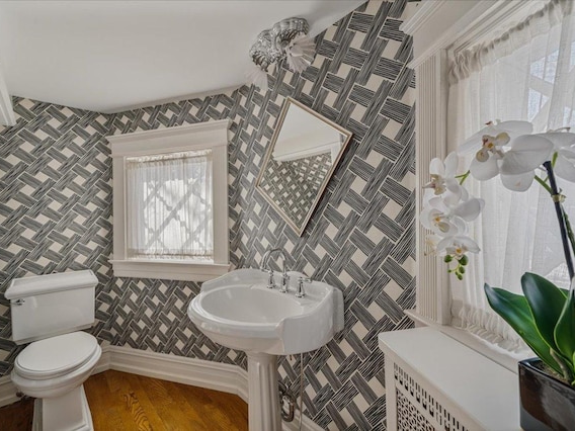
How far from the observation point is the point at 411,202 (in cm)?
115

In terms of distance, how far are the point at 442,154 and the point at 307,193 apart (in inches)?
29.8

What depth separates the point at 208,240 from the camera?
7.63 feet

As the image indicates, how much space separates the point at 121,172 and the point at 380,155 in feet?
7.52

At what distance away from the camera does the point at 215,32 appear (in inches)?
60.6

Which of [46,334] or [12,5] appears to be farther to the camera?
[46,334]

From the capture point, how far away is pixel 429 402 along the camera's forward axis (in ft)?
2.40

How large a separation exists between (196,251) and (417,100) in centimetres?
191

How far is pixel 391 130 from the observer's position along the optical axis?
1.21 meters

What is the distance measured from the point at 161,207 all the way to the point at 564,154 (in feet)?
8.21

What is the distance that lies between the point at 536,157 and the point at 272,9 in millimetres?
1338

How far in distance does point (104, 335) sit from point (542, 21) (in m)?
3.33

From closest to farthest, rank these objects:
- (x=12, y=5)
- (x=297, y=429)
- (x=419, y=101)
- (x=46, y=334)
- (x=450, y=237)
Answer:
(x=450, y=237), (x=419, y=101), (x=12, y=5), (x=297, y=429), (x=46, y=334)

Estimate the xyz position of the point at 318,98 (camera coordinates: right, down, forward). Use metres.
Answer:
(0.16, -0.63, 1.54)

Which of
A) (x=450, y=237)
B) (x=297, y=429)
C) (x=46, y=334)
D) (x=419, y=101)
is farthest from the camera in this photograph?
(x=46, y=334)

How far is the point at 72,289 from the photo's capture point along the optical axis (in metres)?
2.15

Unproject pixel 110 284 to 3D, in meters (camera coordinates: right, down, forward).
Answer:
(-1.62, 0.63, 2.61)

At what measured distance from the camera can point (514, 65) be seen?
2.63 ft

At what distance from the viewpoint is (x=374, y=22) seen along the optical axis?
1267 millimetres

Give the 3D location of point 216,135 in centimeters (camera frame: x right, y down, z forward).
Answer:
(-56, -63, 225)

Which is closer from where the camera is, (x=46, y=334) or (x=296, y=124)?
(x=296, y=124)

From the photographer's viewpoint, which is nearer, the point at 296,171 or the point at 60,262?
the point at 296,171

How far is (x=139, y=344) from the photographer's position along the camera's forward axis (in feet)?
8.27
